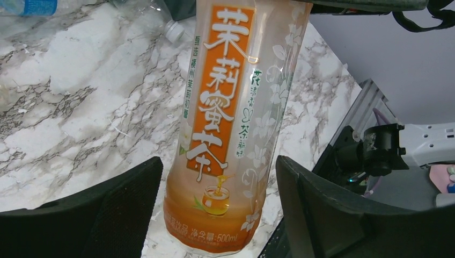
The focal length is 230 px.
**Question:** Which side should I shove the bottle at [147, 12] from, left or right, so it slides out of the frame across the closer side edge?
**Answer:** Right.

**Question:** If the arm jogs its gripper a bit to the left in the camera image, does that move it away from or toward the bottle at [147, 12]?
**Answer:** Toward.

